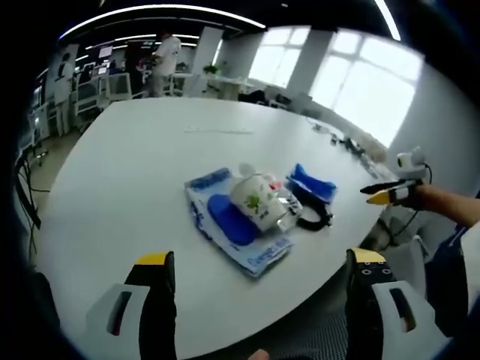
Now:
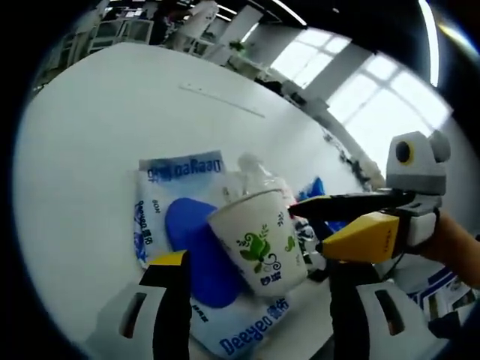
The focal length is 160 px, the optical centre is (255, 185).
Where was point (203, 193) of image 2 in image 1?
[224, 190]
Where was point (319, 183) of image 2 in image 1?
[300, 168]
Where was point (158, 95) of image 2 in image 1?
[173, 142]
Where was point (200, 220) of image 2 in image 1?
[227, 202]
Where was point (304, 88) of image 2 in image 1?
[285, 87]
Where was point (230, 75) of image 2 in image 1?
[216, 104]
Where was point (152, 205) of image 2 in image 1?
[199, 202]
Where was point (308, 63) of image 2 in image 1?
[280, 63]
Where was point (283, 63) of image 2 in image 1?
[258, 70]
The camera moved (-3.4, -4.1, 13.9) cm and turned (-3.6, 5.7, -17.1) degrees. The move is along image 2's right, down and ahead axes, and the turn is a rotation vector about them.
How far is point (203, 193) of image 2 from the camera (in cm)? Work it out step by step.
Match in image 1: (224, 190)
Lens distortion: small
Without the rotation = (224, 190) rotated by (3.6, -5.7, 17.1) degrees = (209, 168)
Disparity in y = 168 - 193 = -25 px
Pixels from centre = 168 - 185 = -17 px
Depth = (focal length × move down - pixels from centre × move ahead) / disparity = (160 × (-4.1) - (-17) × 13.9) / (-25) = (-656 - (-236.3)) / (-25) = -419.7 / (-25) = 16.8 cm
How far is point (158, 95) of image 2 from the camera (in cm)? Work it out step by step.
Match in image 1: (173, 142)
Lens distortion: too large to triangulate
Depth ≈ 24.8 cm
